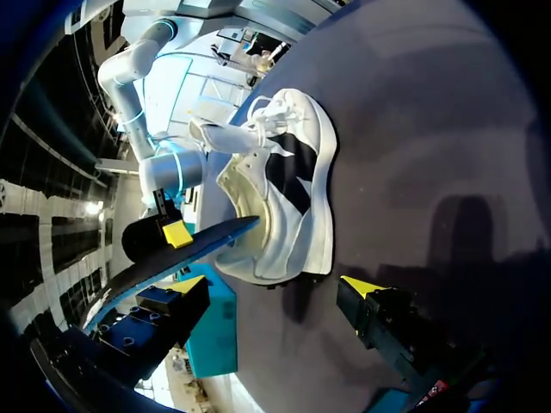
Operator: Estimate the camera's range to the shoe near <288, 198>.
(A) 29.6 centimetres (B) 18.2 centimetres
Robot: B
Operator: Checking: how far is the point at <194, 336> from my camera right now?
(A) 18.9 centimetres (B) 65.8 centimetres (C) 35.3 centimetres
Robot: C
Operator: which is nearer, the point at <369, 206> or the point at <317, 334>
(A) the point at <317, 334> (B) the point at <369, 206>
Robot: B
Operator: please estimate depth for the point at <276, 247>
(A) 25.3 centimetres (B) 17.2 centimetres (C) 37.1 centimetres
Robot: B
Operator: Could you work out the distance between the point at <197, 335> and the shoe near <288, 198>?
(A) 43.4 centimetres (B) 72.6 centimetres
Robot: A
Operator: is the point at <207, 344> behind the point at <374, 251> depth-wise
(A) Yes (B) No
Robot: A
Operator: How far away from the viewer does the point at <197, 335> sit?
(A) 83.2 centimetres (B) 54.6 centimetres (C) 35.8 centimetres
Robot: C
